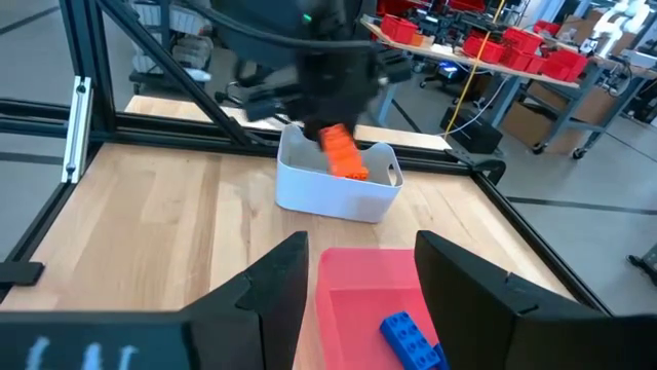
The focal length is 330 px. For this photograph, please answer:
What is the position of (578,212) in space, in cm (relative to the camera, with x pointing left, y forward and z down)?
(-192.3, 254.9, 19.8)

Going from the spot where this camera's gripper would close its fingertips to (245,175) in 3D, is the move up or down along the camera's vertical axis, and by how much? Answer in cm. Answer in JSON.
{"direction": "up", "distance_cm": 3.7}

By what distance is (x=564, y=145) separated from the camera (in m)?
3.401

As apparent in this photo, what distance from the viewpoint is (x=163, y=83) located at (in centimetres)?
240.4

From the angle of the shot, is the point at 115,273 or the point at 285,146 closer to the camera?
the point at 115,273

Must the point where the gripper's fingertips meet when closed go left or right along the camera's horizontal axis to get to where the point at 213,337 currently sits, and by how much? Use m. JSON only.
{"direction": "left", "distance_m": 0.025}

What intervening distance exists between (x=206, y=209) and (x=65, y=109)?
1.022 feet

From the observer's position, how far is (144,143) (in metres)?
0.547

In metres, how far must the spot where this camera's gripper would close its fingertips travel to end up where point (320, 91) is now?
0.223

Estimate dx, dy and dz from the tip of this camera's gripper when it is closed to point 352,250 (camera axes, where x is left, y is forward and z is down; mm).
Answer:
(-15, 266, 53)

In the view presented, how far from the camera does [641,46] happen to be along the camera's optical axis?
9.889 ft

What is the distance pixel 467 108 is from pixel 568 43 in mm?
1031

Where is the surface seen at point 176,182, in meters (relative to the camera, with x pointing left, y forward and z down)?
(0.231, 0.497, -0.006)

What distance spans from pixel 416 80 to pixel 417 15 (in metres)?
1.969

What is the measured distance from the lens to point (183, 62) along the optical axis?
2480 mm

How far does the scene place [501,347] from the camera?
0.061 metres

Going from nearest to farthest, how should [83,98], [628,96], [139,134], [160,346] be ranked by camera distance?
[160,346] → [83,98] → [139,134] → [628,96]

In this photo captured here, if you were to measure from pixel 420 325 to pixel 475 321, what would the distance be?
0.361 m

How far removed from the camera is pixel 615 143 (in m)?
4.276

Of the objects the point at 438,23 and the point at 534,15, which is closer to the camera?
the point at 438,23

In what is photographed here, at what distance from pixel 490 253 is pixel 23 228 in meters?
0.635

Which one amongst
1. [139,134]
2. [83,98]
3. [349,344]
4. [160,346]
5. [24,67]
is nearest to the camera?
[160,346]

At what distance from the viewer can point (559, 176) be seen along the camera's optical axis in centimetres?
301.5

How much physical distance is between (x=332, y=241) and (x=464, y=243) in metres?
0.229

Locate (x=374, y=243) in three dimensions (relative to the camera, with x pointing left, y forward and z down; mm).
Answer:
(-66, 494, 84)

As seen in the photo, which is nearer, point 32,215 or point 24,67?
point 32,215

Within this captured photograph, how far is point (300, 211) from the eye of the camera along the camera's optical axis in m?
0.510
